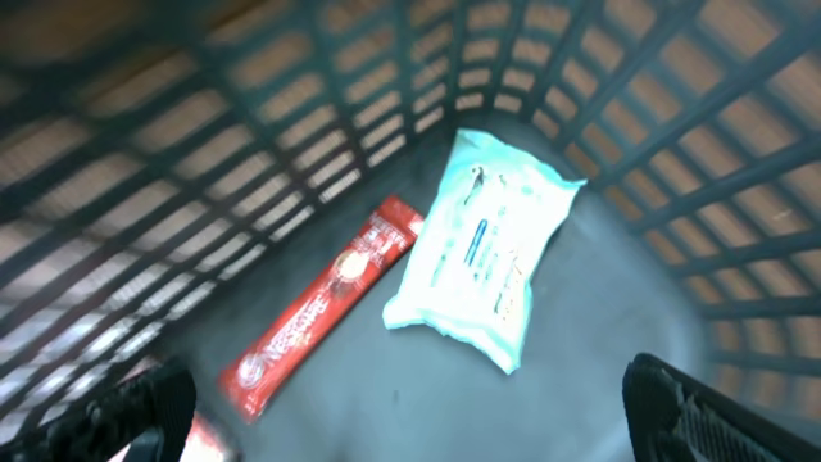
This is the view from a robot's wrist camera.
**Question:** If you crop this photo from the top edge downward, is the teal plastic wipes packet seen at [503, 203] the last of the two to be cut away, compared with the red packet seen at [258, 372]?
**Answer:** no

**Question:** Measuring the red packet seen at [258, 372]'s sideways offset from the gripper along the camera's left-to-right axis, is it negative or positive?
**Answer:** negative

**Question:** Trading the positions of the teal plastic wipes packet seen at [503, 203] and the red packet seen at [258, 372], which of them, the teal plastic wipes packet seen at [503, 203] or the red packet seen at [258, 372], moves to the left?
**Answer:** the teal plastic wipes packet

